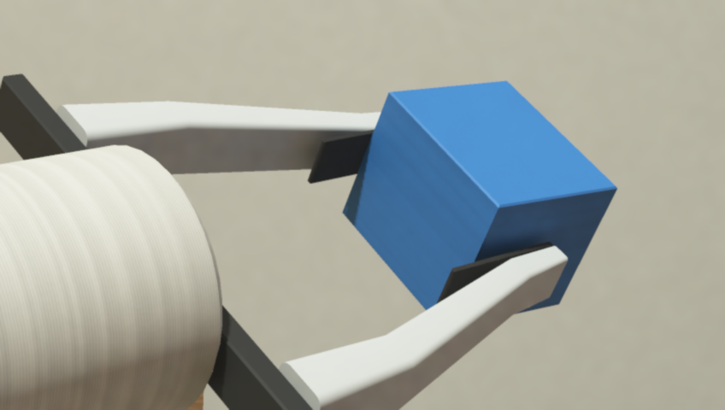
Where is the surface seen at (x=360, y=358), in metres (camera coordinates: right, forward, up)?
(0.000, 0.324, -0.032)

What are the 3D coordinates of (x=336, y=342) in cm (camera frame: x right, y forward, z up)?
(-5.7, 343.3, -30.0)

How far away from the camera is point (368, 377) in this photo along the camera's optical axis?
320 mm

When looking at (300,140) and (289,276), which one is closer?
(300,140)

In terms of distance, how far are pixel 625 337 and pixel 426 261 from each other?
3.317 m

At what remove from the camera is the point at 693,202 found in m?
3.634

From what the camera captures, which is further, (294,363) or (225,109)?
(225,109)

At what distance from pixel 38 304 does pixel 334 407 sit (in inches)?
2.51

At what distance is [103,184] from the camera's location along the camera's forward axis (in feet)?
1.014

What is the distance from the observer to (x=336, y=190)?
337.4 cm

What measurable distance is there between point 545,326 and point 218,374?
129.59 inches

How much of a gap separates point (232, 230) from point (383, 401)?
9.858ft

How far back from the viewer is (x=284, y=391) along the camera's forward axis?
312 mm

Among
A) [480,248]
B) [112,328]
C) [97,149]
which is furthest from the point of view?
[480,248]

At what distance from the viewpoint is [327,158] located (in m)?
0.395

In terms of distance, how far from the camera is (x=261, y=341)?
11.094 ft

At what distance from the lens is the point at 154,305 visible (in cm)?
30.3
